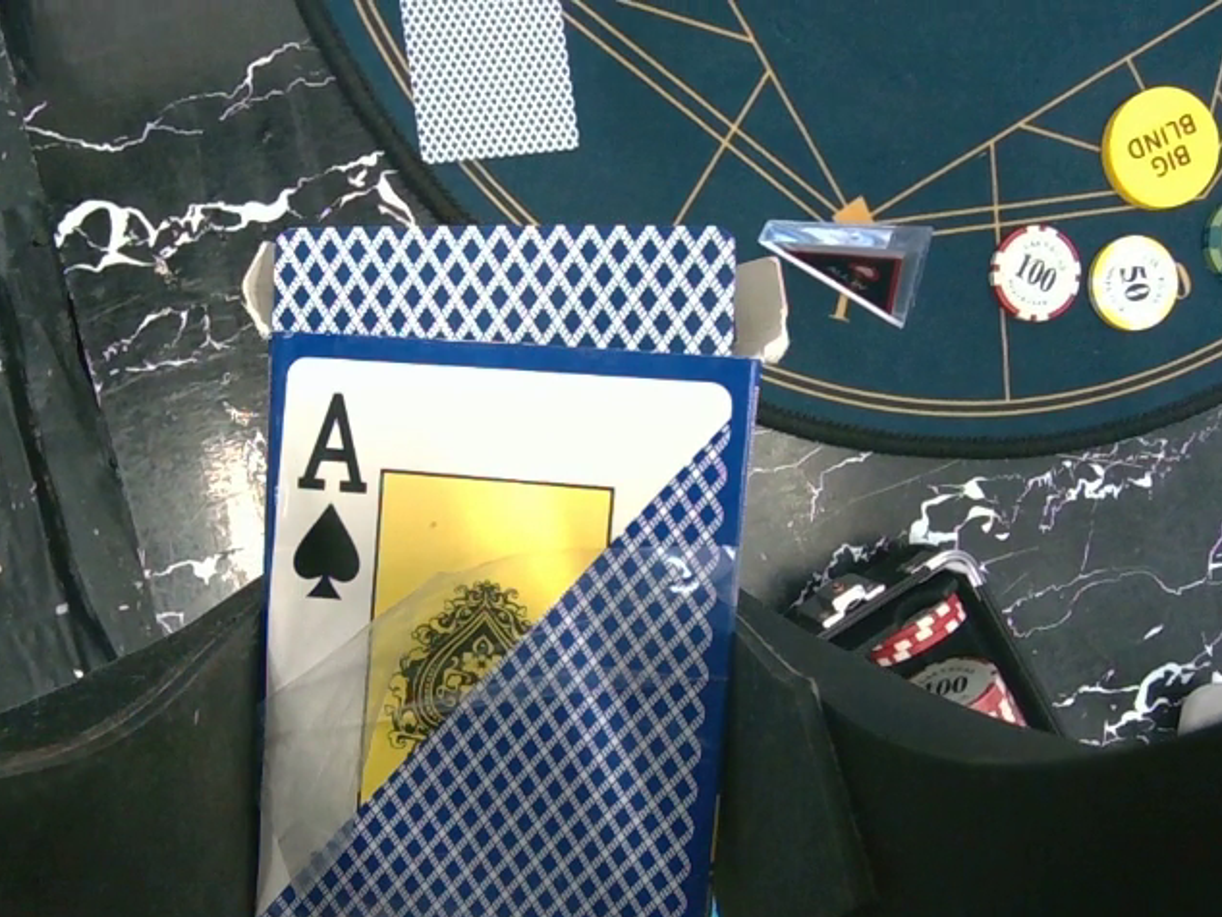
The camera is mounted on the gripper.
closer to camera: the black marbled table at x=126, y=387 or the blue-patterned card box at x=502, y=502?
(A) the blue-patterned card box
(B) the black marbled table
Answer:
(A) the blue-patterned card box
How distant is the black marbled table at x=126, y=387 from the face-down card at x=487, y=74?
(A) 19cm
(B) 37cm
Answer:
(A) 19cm
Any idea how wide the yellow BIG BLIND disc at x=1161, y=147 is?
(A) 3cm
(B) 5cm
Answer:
(B) 5cm
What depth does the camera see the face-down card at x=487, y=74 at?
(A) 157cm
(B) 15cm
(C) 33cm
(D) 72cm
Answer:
(C) 33cm
